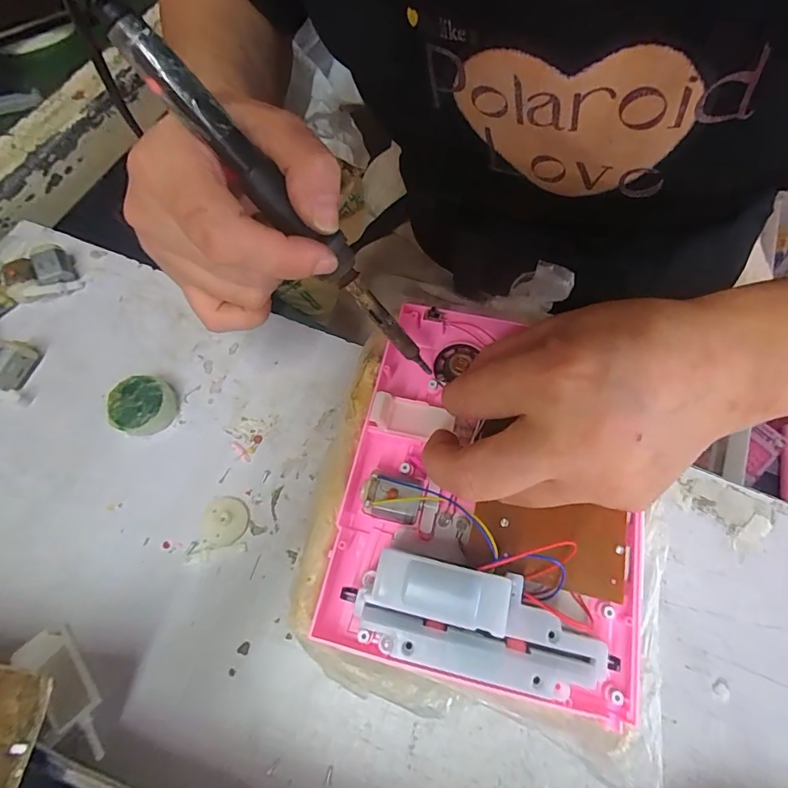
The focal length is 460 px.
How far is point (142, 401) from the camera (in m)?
0.256
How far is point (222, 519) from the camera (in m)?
0.237
